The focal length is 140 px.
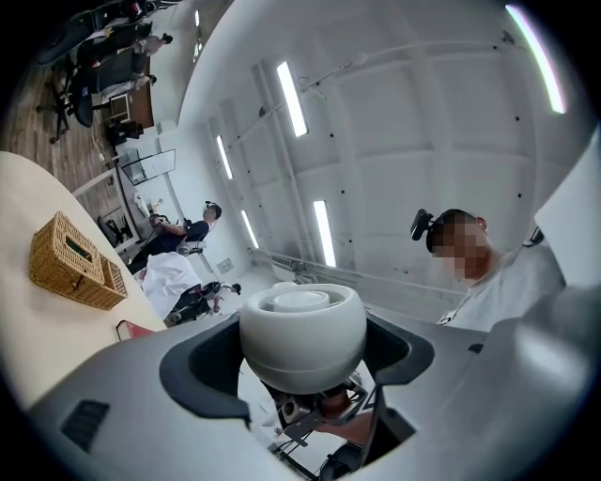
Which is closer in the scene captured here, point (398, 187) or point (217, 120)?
point (398, 187)

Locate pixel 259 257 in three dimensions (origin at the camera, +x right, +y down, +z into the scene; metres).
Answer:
(-1.497, 0.526, 5.190)

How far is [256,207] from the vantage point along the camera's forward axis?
14.035ft

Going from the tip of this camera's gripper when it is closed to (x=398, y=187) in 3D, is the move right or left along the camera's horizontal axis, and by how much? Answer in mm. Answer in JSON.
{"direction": "right", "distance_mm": 1660}

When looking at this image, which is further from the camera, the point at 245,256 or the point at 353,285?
the point at 245,256

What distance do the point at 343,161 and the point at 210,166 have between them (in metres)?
4.161

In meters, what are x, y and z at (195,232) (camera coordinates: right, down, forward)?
(-1.220, -0.134, 1.453)

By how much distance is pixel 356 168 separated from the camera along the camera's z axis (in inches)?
90.67

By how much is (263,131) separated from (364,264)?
12.972 feet

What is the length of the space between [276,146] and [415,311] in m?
4.713

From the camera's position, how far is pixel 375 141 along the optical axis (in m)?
1.883

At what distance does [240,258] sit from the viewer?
5.181 m

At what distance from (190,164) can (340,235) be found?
16.087ft

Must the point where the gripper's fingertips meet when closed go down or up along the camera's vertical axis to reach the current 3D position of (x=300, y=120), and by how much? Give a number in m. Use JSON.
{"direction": "up", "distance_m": 1.708}

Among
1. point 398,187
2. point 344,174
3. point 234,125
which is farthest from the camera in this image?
point 234,125

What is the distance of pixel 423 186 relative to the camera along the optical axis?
176.8 centimetres

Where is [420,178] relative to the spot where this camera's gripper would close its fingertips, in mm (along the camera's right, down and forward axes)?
(1903, -1101, 1628)

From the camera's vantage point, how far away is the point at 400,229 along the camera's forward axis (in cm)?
231.3

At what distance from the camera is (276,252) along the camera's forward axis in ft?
15.706

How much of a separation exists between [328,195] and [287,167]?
42.89 inches

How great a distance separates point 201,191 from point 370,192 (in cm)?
474.6

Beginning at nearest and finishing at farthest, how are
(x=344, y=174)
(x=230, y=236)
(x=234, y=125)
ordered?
1. (x=344, y=174)
2. (x=234, y=125)
3. (x=230, y=236)

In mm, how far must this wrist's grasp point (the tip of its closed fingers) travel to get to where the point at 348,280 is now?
3462

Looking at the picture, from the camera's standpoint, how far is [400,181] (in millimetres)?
1964

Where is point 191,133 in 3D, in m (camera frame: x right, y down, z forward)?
(-3.418, -3.472, 3.147)

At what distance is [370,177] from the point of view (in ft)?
7.325

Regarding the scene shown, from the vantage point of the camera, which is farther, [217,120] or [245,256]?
[245,256]
